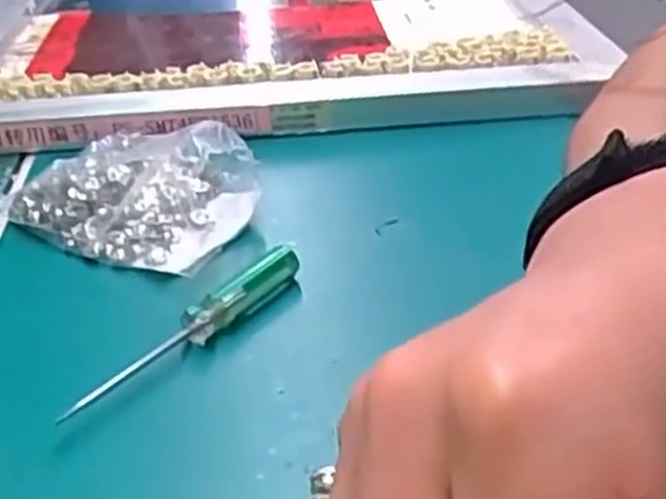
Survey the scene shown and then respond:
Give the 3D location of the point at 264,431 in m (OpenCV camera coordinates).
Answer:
(-0.022, 0.059, 0.290)

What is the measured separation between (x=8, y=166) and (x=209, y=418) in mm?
235

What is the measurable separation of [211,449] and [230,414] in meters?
0.016

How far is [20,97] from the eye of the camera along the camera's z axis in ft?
1.575

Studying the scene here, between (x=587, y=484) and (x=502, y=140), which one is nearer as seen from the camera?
(x=587, y=484)

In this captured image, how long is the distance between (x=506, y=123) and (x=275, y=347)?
22.5 centimetres

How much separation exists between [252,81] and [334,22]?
16.5 cm

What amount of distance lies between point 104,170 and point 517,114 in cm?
22.4

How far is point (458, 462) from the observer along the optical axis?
0.463ft

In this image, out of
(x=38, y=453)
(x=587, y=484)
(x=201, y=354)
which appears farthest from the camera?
(x=201, y=354)

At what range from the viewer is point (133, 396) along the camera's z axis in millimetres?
297

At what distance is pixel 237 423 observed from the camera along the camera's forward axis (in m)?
0.293

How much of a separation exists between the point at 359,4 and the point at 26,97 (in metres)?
0.292

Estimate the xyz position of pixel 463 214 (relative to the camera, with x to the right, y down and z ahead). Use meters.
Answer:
(0.071, -0.019, 0.487)

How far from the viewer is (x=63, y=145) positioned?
1.537 feet

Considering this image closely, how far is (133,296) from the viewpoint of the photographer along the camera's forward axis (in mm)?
367

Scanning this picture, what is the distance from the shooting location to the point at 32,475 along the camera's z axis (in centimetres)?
27.0

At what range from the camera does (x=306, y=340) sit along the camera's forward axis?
13.14 inches

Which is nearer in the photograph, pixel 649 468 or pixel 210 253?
pixel 649 468

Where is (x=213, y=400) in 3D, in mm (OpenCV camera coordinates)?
(-40, 51, 301)

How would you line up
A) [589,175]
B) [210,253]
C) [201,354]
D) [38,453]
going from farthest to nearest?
1. [210,253]
2. [201,354]
3. [38,453]
4. [589,175]

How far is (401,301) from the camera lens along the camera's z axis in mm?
490

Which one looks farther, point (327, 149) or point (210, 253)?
point (327, 149)
